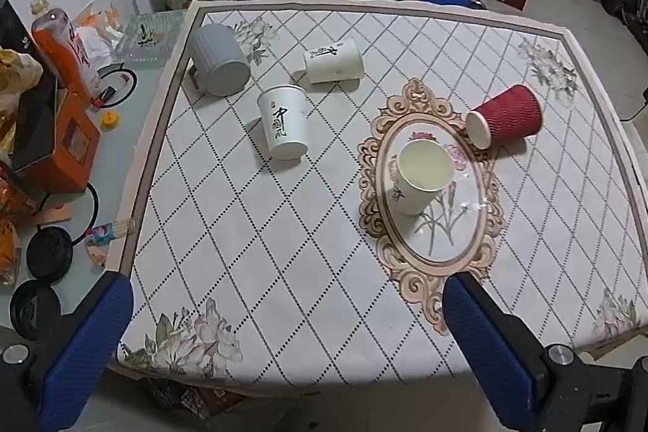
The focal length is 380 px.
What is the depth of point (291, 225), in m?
0.511
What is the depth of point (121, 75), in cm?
69.7
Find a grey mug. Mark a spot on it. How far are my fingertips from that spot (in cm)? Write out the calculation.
Where the fingertips would meet: pixel (284, 260), depth ≈ 13.1 cm
Grey mug: pixel (219, 60), depth ≈ 58.5 cm
Forward = object depth - fingertip depth = 58.5 - 13.1 = 45.4 cm
Right of the fingertips ≈ -10.5 cm
Down from the fingertips ≈ -19.8 cm
Total distance = √(forward² + right² + down²) = √(45.4² + (-10.5)² + (-19.8)²) = 50.6 cm
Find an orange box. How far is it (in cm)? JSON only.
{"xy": [64, 150], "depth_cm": 49.8}
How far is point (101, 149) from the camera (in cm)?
60.5
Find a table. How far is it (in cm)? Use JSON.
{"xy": [221, 270], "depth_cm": 48.2}
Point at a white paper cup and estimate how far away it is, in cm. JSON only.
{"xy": [420, 179], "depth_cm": 43.7}
